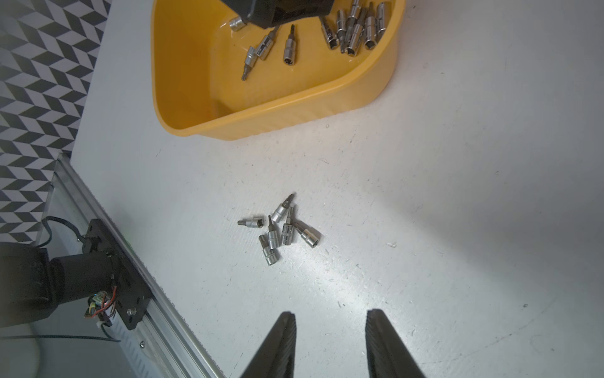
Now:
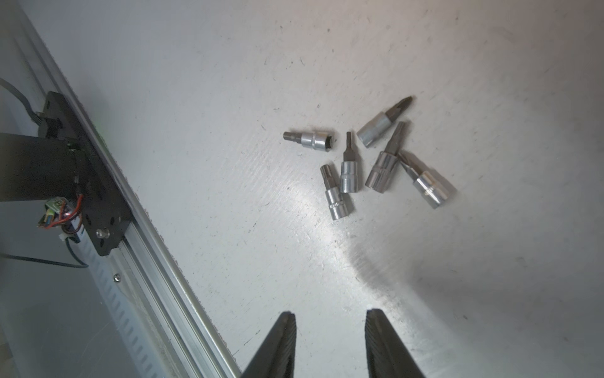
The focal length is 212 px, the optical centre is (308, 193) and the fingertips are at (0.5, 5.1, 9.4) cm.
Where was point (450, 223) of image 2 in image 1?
[324, 253]
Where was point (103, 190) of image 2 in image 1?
[130, 279]
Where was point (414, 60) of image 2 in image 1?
[292, 175]
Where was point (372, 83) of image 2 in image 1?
[276, 188]
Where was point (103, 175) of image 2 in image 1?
[130, 269]
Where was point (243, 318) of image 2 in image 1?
[231, 348]
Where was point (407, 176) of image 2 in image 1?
[298, 233]
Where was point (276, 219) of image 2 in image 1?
[242, 272]
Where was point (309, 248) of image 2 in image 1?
[262, 286]
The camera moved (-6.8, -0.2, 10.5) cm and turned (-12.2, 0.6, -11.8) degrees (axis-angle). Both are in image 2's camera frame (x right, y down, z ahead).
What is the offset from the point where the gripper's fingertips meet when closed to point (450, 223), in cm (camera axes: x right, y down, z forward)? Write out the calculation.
Match in image 1: (324, 253)
Lens distortion: small
With the camera's turn undone = (324, 253) rotated by (12.2, -0.6, 11.8) degrees = (314, 208)
Shift in x = 314 - 450 = -136 px
Pixels from centre = 314 - 308 = 6 px
Depth = (focal length × move right - pixels from centre × move ahead) / shift = (212 × (-6.8) - 6 × 10.5) / (-136) = (-1441.6 - 63) / (-136) = -1504.6 / (-136) = 11.1 cm
Right of the camera ≈ 7.4 cm
Down from the camera ≈ 1.4 cm
Offset = (right, down, depth) - fingertips = (7.4, 1.4, 11.1) - (0.5, 5.1, 9.4) = (6.9, -3.7, 1.7) cm
Between the fingers? no
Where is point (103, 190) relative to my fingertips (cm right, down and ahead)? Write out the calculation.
Match in image 1: (130, 279)
Lens distortion: small
With the camera's turn undone = (130, 279) rotated by (12.2, -0.6, 11.8) degrees = (125, 195)
Shift in x = 125 - 103 = 22 px
Pixels from centre = 125 - 308 = -183 px
Depth = (focal length × move right - pixels from centre × move ahead) / shift = (212 × (-6.8) - (-183) × 10.5) / 22 = (-1441.6 - (-1921.5)) / 22 = 479.9 / 22 = 21.8 cm
Right of the camera ≈ -21.3 cm
Down from the camera ≈ -0.4 cm
Offset = (right, down, depth) - fingertips = (-21.3, -0.4, 21.8) - (0.5, 5.1, 9.4) = (-21.8, -5.5, 12.4) cm
Between the fingers? no
